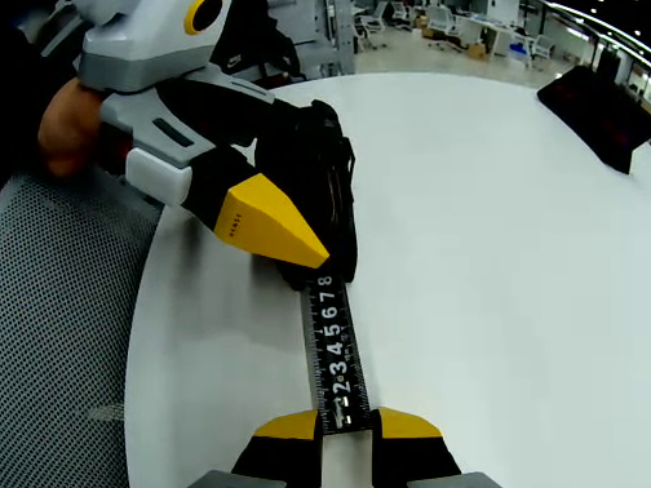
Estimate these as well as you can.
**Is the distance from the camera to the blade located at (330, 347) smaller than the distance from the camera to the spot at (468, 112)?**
Yes.

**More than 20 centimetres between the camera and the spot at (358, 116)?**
Yes.

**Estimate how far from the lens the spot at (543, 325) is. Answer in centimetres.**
About 12.5 centimetres.

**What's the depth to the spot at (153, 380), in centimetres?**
About 14.0 centimetres.

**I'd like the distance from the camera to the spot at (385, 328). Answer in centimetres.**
About 14.3 centimetres.

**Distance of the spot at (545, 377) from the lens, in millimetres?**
About 106 millimetres.

